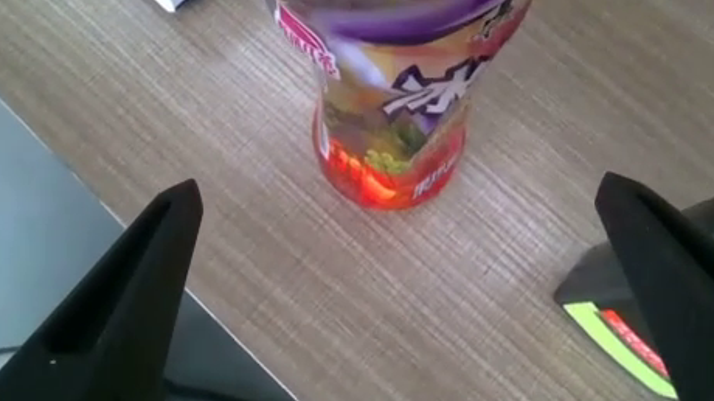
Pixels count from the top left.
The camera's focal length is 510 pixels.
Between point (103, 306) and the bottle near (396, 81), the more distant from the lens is the bottle near (396, 81).
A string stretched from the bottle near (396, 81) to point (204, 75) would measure 169 millimeters.
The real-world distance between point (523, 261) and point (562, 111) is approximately 76 millimeters.
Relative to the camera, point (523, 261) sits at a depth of 230 millimeters.
